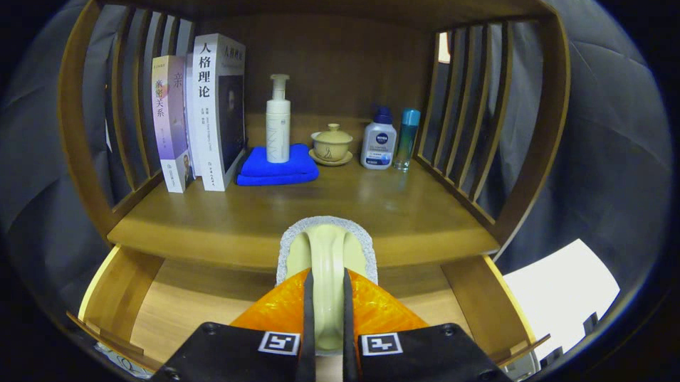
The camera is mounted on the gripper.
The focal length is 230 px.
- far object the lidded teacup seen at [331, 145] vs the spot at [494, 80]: The lidded teacup seen at [331, 145]
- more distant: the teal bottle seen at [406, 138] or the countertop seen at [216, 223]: The teal bottle
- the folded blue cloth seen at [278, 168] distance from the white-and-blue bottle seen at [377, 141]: 188mm
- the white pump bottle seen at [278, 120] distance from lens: 365mm
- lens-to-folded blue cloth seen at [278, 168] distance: 362mm
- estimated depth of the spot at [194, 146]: 307mm
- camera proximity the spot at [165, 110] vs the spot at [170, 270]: The spot at [165, 110]
